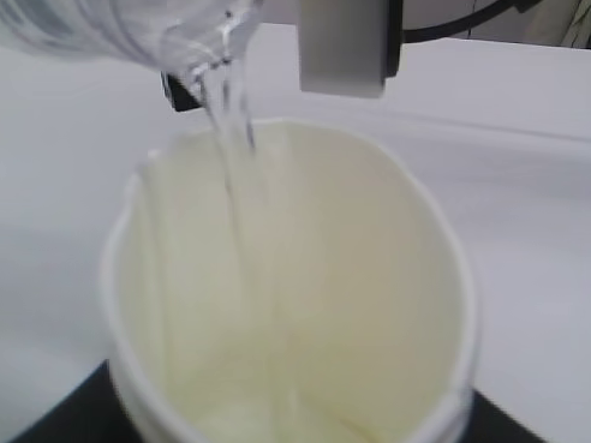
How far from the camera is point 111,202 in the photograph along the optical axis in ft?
1.14

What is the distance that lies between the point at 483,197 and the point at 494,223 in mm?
26

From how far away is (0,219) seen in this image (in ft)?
1.09

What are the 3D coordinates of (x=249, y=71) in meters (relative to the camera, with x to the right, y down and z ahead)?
(-0.040, -0.131, 0.514)

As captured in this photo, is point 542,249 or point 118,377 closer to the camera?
point 118,377

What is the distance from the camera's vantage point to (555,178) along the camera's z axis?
1.231 feet

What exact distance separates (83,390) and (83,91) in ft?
1.41

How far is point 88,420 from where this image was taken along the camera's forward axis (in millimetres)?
84

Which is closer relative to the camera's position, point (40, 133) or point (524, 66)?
point (40, 133)

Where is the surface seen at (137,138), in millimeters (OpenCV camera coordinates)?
(-111, -59, 412)

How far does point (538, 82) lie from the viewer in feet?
1.61

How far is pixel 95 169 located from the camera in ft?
1.24

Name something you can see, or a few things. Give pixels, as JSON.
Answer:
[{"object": "paper cup", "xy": [287, 351]}]

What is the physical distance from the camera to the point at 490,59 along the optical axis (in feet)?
1.74

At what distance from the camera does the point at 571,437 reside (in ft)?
0.75

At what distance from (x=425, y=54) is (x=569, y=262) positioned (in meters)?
0.29

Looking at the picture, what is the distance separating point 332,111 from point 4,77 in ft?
0.93

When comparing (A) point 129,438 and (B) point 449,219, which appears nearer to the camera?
(A) point 129,438
